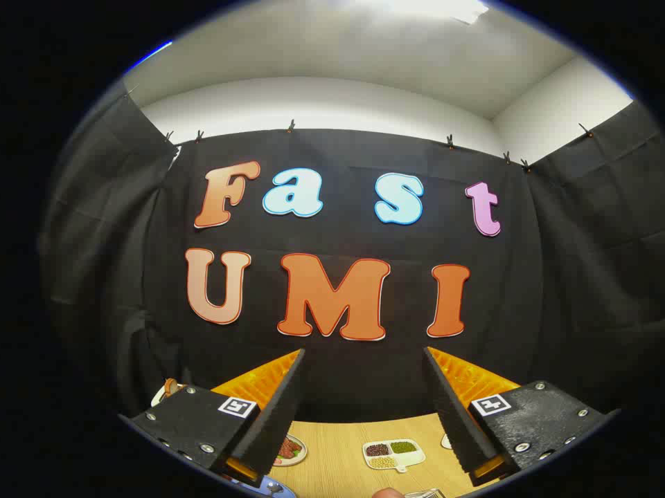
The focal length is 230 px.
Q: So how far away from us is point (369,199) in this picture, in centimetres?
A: 75.5
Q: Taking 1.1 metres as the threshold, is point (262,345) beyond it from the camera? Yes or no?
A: No
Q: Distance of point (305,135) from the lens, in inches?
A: 33.2
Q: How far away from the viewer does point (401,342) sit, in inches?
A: 25.4
